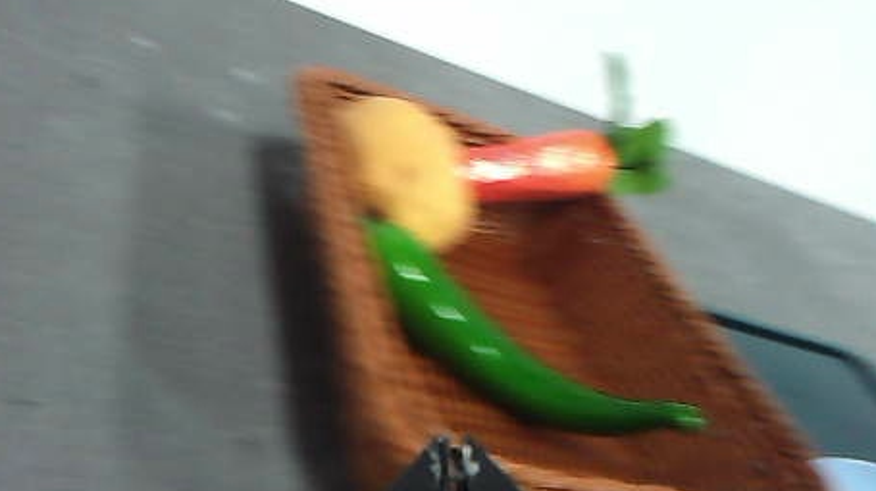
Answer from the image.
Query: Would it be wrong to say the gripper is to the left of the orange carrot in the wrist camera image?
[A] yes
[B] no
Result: B
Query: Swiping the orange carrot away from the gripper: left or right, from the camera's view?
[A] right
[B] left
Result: A
